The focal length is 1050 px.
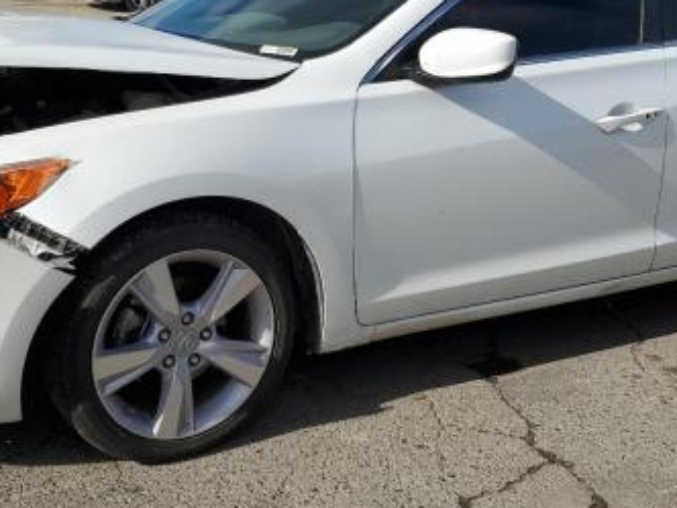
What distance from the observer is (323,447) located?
10.6 feet

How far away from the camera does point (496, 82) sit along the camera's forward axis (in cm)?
336

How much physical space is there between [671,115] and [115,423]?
2.20 m

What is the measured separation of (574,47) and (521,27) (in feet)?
0.76

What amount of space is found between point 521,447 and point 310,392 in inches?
28.8

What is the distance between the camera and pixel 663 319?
14.5 ft

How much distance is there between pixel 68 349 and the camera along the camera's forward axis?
283 centimetres

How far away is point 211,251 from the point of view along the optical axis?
2.95 meters

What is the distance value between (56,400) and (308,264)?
820mm

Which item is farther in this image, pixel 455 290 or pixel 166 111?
pixel 455 290

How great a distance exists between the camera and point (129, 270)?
9.30 ft

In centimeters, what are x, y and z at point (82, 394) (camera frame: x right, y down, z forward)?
(-70, 38, 289)

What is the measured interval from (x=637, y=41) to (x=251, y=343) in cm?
180

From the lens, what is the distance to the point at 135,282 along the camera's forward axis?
287 cm

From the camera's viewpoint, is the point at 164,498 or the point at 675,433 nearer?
the point at 164,498

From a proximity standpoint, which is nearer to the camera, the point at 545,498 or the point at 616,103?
the point at 545,498

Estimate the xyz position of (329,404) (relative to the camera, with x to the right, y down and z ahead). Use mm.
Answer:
(-30, 495, 3516)

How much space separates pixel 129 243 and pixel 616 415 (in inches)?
68.6

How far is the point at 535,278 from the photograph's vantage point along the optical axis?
3.62 meters

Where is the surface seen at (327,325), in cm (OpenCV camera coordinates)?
(-3, 22, 326)

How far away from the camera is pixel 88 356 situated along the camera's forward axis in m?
2.85
